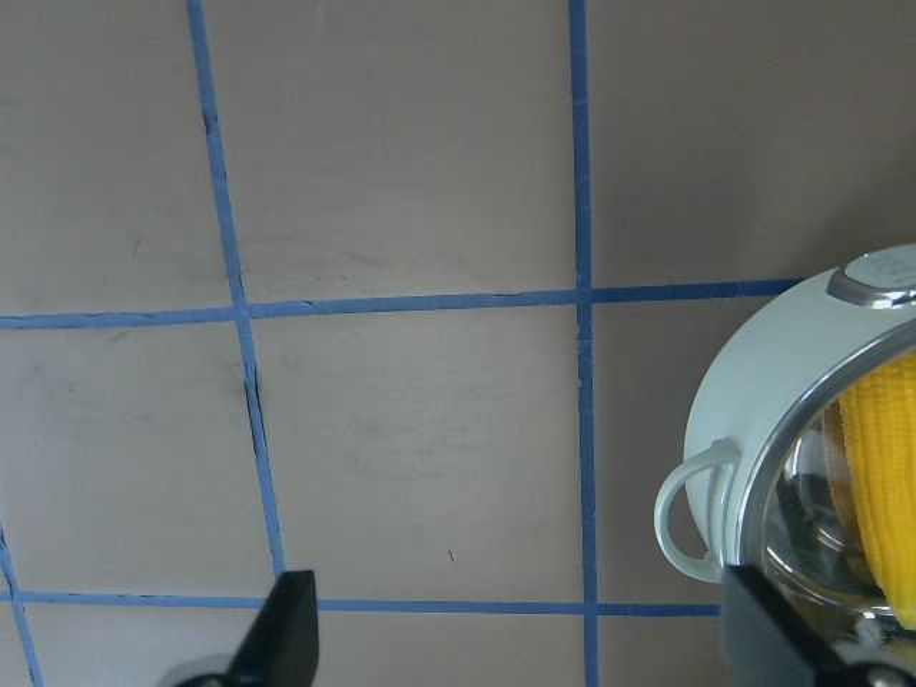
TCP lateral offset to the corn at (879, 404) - Right by 8.0 in.
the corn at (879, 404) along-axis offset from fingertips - 7.2 in.
